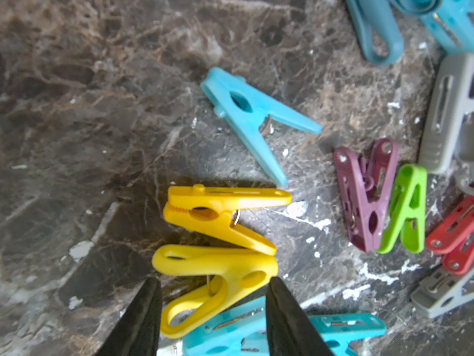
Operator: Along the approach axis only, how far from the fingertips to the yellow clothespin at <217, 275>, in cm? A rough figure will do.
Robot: 1
